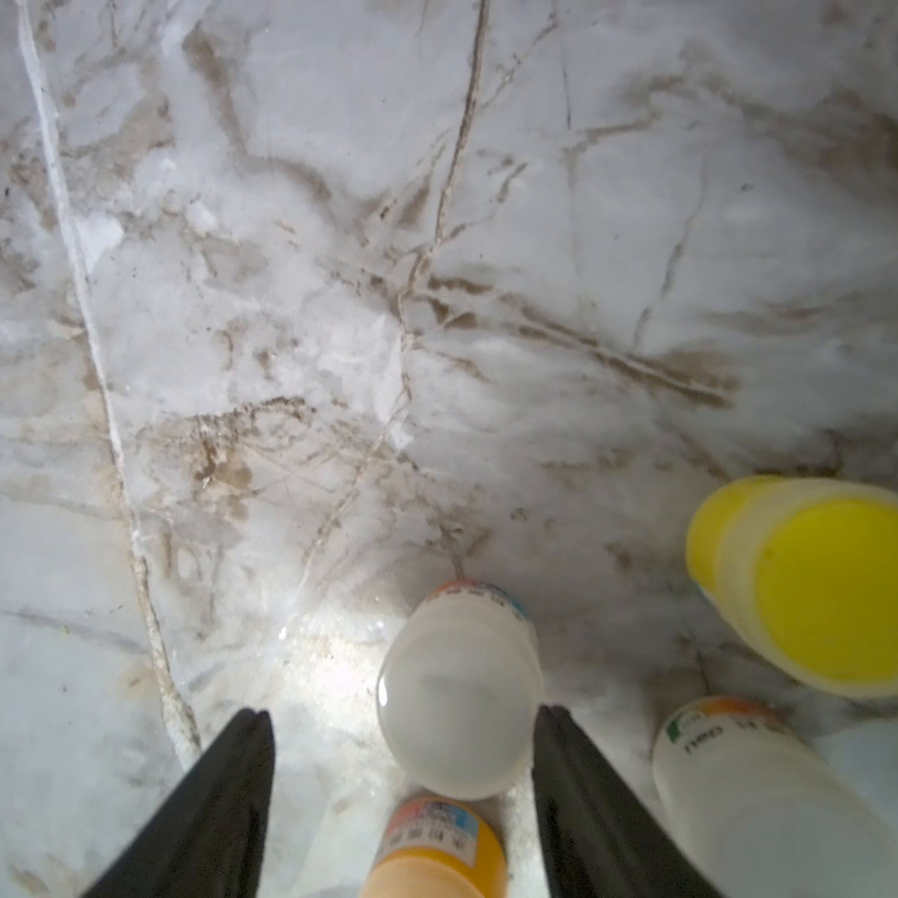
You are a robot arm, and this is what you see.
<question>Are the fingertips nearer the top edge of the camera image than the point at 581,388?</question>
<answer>No.</answer>
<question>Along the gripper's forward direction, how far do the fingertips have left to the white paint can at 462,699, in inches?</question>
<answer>About 0.3 in.</answer>
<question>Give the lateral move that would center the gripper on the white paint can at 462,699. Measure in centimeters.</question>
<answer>For the white paint can at 462,699: 1.1 cm to the right.</answer>
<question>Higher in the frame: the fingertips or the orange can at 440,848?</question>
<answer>The fingertips are higher in the frame.</answer>
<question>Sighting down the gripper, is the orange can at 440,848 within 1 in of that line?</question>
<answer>No</answer>
